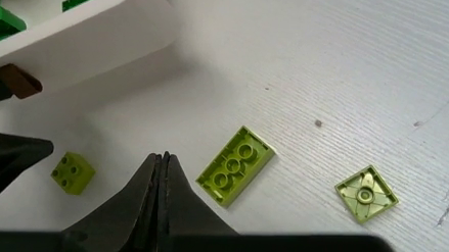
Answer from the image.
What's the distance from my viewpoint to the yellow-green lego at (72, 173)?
Maybe 40.3 cm.
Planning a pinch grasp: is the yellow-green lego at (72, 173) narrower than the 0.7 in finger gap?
No
